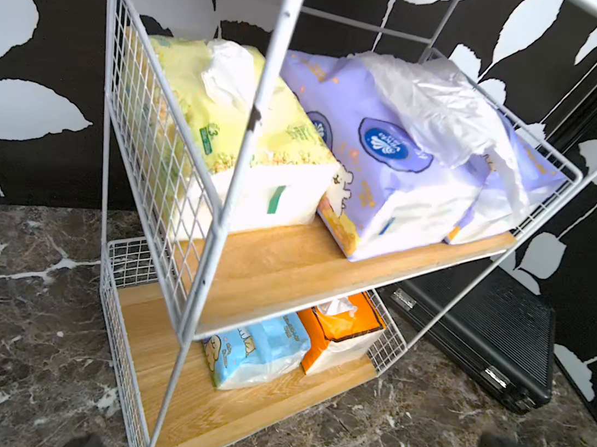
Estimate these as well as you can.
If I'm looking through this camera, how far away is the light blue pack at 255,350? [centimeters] 37.3cm.
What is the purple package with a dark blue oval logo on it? It is a soft pack of tissues.
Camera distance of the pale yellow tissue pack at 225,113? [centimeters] 18.7cm.
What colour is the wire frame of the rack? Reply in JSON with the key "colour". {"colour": "white"}
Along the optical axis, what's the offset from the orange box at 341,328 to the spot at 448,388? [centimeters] 10.6cm.
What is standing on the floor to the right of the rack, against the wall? It is a black hard case with metal latches.
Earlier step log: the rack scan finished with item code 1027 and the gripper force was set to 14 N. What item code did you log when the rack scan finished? The item code logged was 1027.
